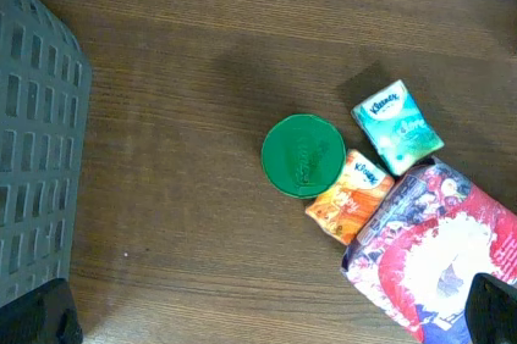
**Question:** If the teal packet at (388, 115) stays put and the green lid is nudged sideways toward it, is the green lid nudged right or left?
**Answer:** Right.

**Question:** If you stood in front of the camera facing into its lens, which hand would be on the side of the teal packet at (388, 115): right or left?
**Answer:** Left.

